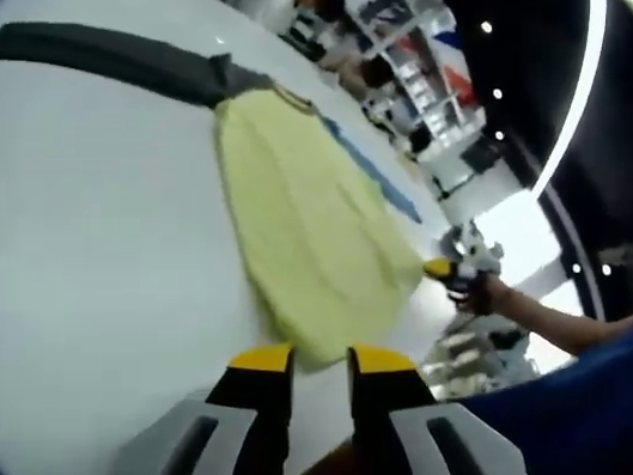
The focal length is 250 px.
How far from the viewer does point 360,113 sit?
3.784 ft

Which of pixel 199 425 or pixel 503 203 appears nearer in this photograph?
pixel 199 425

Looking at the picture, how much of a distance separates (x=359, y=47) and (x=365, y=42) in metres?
0.170

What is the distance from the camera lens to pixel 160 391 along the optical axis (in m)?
0.085

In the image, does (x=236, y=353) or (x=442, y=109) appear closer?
(x=236, y=353)

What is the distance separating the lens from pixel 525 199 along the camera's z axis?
4040 millimetres

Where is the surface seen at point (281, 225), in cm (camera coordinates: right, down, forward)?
(-3.0, -1.0, 21.5)

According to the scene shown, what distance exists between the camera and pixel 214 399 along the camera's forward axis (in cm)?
6.5

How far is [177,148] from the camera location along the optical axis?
16.8 cm

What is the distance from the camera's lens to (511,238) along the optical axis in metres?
4.214

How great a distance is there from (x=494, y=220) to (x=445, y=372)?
3647mm

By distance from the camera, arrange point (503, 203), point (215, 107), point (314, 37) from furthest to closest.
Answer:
point (503, 203) → point (314, 37) → point (215, 107)

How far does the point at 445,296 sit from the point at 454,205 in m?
5.338

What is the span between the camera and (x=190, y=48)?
0.848 feet

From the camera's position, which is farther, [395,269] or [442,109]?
[442,109]

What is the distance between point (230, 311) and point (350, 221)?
0.719 feet

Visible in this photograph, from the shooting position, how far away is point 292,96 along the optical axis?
1.404 feet

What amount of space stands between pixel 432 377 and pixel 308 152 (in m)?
3.042

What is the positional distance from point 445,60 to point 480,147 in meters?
2.390

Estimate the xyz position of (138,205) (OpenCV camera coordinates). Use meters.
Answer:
(-0.106, -0.019, 0.123)

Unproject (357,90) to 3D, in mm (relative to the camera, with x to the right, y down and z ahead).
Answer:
(306, -1111, 1677)

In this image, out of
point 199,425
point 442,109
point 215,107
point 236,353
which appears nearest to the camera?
point 199,425

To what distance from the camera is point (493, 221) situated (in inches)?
176.95
